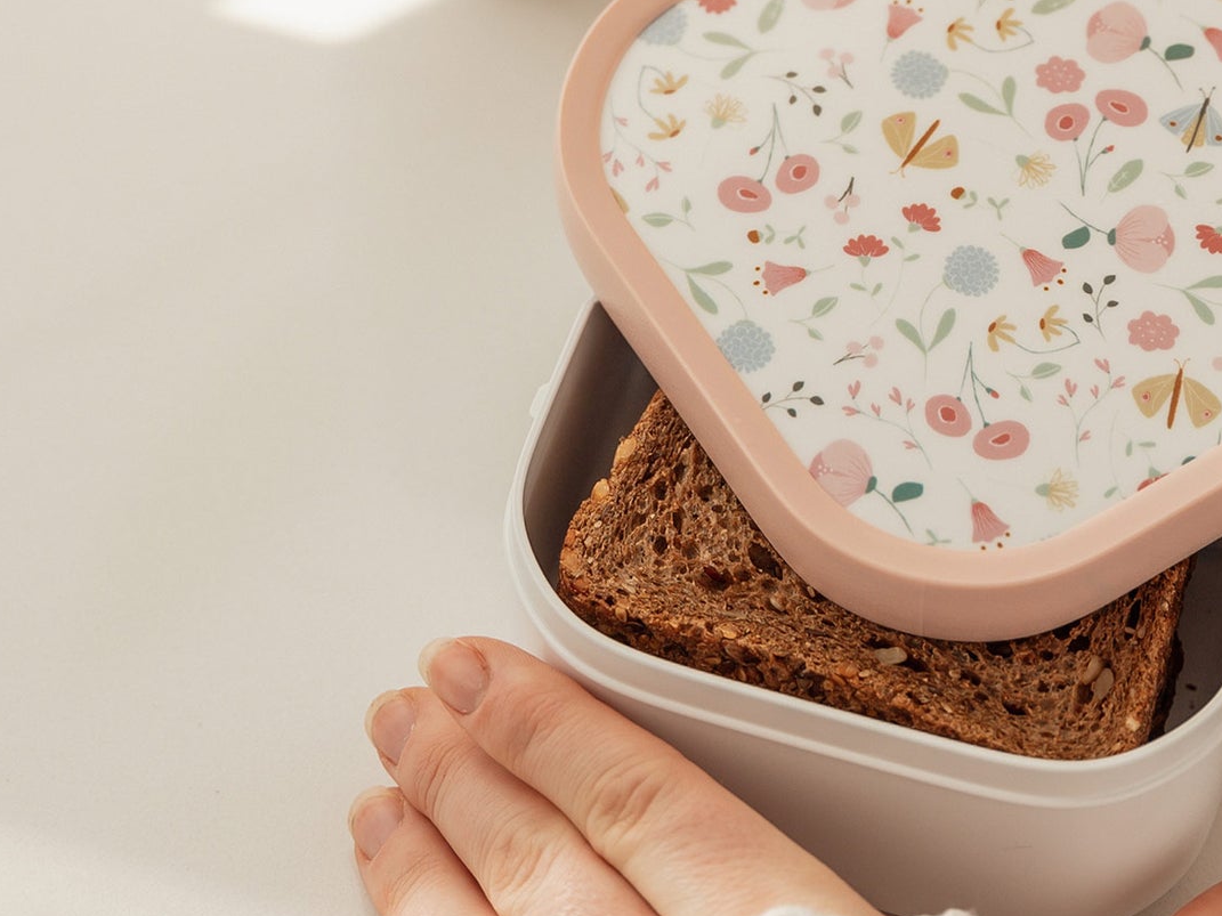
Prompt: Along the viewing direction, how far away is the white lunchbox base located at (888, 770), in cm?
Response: 61.9 cm from the camera.

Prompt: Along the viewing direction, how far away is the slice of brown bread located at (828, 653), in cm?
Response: 63.8 cm from the camera.

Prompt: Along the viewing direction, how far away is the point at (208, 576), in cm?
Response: 68.8 cm from the camera.

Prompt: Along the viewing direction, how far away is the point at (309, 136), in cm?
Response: 75.5 cm from the camera.

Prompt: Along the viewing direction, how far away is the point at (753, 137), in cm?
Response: 65.9 cm from the camera.

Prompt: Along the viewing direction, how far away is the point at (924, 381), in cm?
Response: 63.2 cm from the camera.

